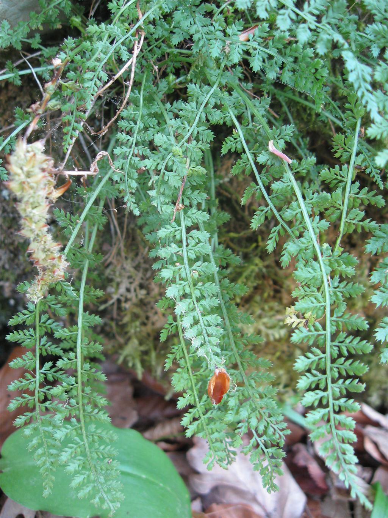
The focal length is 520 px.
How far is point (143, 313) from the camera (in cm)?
22.5
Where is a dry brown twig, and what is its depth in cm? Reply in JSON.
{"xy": [130, 86], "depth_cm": 15.3}
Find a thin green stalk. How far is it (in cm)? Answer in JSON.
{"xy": [327, 320], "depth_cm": 14.0}
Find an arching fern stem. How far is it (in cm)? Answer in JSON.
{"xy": [79, 363], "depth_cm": 15.1}
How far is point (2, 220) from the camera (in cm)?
20.8
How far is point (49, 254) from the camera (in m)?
0.135
